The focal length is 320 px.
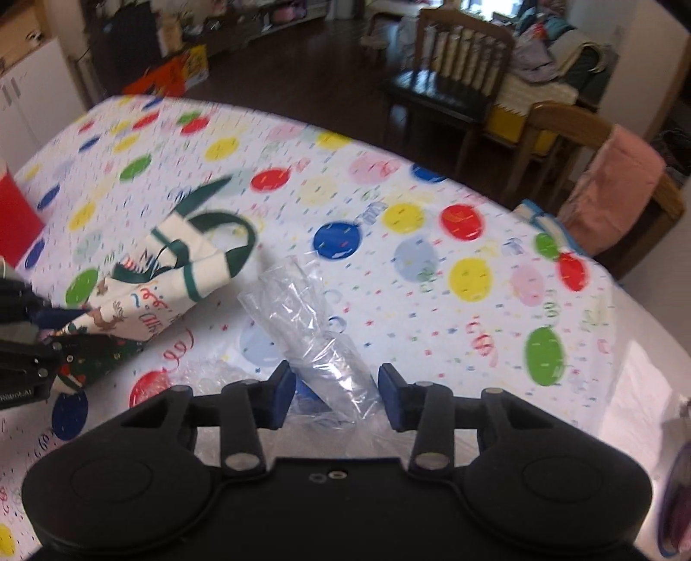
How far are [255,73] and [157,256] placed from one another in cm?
254.5

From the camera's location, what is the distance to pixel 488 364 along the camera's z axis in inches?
8.57

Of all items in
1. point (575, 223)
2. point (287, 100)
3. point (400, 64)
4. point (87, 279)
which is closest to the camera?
point (87, 279)

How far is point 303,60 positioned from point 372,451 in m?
2.877

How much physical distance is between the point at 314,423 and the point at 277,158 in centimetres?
27.2

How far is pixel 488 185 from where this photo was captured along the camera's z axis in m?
1.331

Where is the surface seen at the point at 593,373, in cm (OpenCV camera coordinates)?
(22.0, 6.7, 20.8)

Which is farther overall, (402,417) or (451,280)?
(451,280)

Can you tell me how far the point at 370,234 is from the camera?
0.897 ft

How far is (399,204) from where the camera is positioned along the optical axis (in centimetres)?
29.2

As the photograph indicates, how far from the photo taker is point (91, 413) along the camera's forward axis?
189 millimetres

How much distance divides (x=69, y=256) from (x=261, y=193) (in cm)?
23.4

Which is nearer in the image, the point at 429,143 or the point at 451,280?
the point at 451,280

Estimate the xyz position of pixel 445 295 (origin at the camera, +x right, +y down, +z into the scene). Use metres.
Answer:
(0.084, -0.001, 0.245)

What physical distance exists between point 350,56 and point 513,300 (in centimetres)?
287.8

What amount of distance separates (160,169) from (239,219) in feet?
0.513

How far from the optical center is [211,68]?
6.980 feet

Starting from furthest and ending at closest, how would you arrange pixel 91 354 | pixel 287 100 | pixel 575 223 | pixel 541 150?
1. pixel 287 100
2. pixel 541 150
3. pixel 575 223
4. pixel 91 354

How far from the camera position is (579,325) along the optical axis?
9.08 inches

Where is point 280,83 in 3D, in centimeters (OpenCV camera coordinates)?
(-41.3, -151.1, 190.5)

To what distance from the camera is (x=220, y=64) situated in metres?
2.193

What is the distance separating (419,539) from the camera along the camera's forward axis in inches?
1.47
